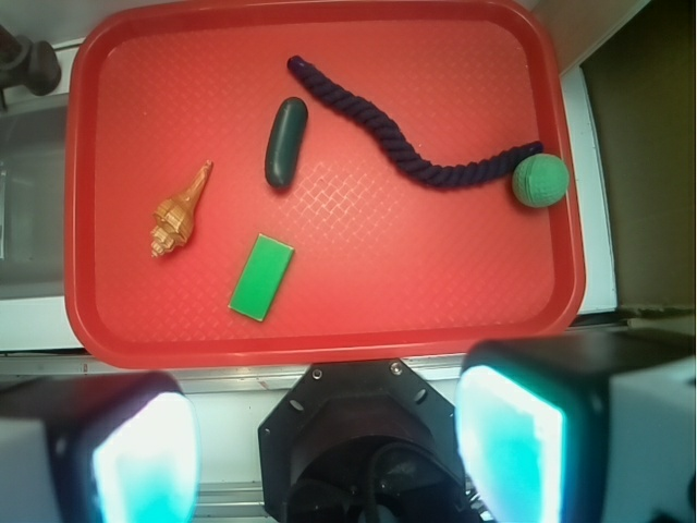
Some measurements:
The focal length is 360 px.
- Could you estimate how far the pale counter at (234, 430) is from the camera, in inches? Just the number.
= 10.8
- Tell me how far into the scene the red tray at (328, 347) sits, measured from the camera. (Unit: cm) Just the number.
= 26.6
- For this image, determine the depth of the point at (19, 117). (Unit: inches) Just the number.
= 11.3
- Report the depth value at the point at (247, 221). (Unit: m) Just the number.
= 0.282
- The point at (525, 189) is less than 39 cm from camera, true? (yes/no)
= yes
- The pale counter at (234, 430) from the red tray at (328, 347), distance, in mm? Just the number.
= 99
